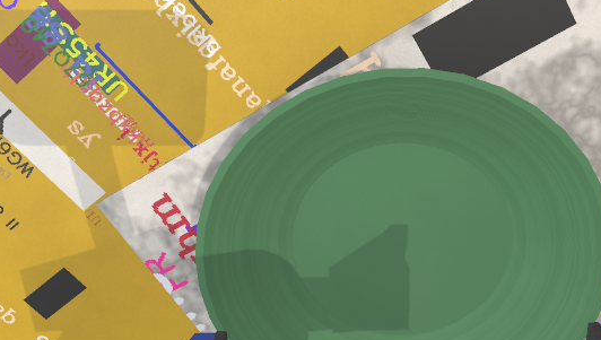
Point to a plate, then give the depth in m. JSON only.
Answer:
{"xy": [404, 249], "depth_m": 0.288}

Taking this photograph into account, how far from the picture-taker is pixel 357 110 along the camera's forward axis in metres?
0.26

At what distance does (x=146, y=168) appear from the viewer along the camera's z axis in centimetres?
29.1

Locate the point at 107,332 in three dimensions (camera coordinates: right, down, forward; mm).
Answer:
(-87, 74, 325)

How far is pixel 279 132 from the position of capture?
0.839 ft

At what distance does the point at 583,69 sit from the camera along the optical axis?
25.5cm

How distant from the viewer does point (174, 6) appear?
264 millimetres

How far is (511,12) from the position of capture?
0.25 m

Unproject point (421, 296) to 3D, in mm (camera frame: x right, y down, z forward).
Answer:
(52, 54, 296)

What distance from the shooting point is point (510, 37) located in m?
0.25

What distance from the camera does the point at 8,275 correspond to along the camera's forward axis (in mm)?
318
